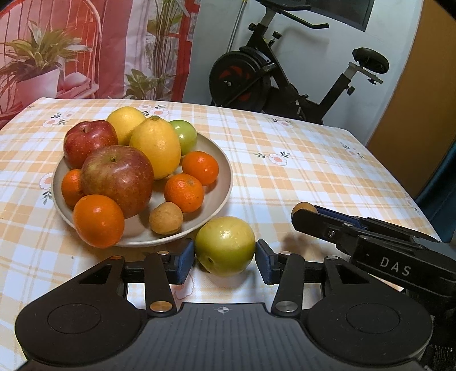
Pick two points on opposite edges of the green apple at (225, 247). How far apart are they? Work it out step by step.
True size ~ 4.4 cm
Endpoints: (225, 216), (225, 276)
Size in pixels = 276 - 216 = 60 px
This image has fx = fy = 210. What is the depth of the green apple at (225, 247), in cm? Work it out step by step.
Depth = focal length * true size / size in pixels = 210 * 4.4 / 60 = 15.4 cm
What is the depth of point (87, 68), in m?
0.47
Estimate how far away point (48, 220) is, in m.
0.16
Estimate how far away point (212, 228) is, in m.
0.15
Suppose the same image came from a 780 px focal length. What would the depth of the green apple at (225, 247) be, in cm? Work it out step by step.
Depth = focal length * true size / size in pixels = 780 * 4.4 / 60 = 57.2 cm
